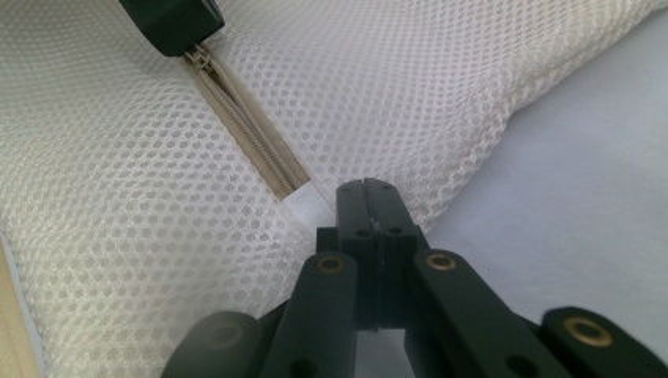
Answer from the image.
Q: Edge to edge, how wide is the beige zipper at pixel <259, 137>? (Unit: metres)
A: 0.012 metres
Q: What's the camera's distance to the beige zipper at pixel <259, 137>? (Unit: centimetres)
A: 10.9 centimetres
